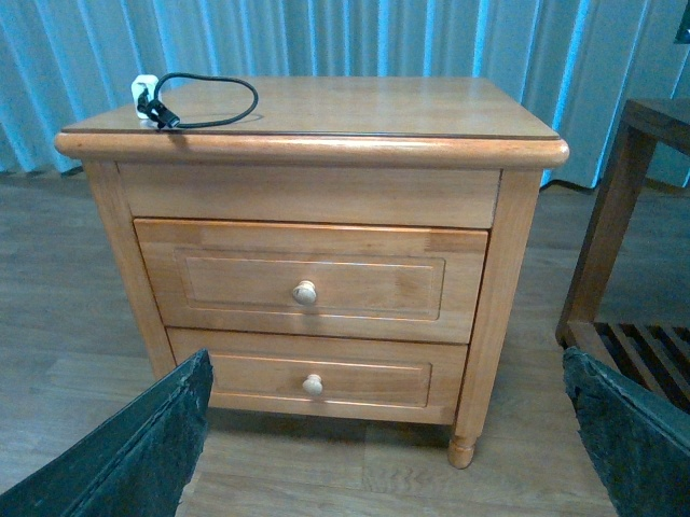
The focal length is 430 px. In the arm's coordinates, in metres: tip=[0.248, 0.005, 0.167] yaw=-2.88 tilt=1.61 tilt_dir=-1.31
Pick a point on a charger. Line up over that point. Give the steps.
Charger: at (147, 93)
Going straight down, the gripper lands: below the image
Offset right in the image ≈ -0.200 m
Offset up in the image ≈ 0.356 m
Image right, in the arm's axes = (cos(yaw), sin(yaw)) = (cos(-2.88), sin(-2.88)) = (-0.966, -0.259)
Image up, in the arm's axes = (-sin(yaw), cos(yaw)) = (0.259, -0.966)
Move = offset right × image right + offset up × image up = -0.200 × (-0.966, -0.259) + 0.356 × (0.259, -0.966) = (0.285, -0.292) m
Target = tip + move = (0.248, 0.005) + (0.285, -0.292) = (0.533, -0.287) m
Distance to move = √(0.285² + (-0.292)²) = 0.408 m
Lined up before the move (within 0.02 m)? 0.408 ≥ 0.02, so no
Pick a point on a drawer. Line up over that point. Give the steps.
Drawer: at (237, 281)
Going straight down, the gripper lands: below the image
Offset right in the image ≈ -0.139 m
Offset up in the image ≈ 0.345 m
Image right, in the arm's axes = (cos(yaw), sin(yaw)) = (cos(-2.88), sin(-2.88)) = (-0.966, -0.259)
Image up, in the arm's axes = (-sin(yaw), cos(yaw)) = (0.259, -0.966)
Move = offset right × image right + offset up × image up = -0.139 × (-0.966, -0.259) + 0.345 × (0.259, -0.966) = (0.224, -0.297) m
Target = tip + move = (0.248, 0.005) + (0.224, -0.297) = (0.472, -0.292) m
Distance to move = √(0.224² + (-0.297)²) = 0.372 m
Lined up before the move (within 0.02 m)? 0.372 ≥ 0.02, so no
